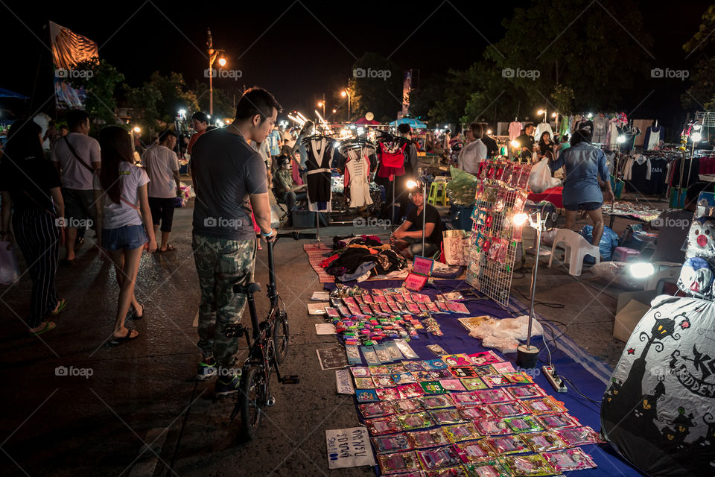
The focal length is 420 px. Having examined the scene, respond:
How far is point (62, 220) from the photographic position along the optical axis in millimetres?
4602

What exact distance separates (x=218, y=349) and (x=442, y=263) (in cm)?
428

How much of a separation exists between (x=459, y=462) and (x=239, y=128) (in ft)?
9.25

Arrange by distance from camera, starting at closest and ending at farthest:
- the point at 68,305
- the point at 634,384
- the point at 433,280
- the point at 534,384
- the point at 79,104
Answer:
the point at 634,384 < the point at 534,384 < the point at 68,305 < the point at 433,280 < the point at 79,104

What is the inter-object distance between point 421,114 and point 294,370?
5558cm

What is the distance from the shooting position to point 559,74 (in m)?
24.1

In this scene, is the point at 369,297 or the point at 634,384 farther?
the point at 369,297

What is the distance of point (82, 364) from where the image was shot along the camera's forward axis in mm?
3967

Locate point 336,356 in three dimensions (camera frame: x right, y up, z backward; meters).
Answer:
(-0.22, -1.20, -4.25)

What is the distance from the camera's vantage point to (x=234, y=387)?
3492 millimetres

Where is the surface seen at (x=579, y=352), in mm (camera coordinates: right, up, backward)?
(2325, -1188, -4375)

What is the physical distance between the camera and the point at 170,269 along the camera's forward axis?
674 cm

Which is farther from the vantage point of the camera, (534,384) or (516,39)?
(516,39)

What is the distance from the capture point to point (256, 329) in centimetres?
310

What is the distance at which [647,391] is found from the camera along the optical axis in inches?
109

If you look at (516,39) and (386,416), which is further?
(516,39)

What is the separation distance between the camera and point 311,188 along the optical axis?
8.42 m

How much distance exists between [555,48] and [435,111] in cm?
2171

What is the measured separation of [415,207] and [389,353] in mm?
3455

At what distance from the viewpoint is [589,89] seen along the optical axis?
76.4 feet

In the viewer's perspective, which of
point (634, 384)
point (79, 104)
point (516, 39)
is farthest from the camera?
point (516, 39)

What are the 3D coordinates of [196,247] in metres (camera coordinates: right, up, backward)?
(-1.25, -0.07, -3.25)

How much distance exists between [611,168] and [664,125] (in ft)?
31.2
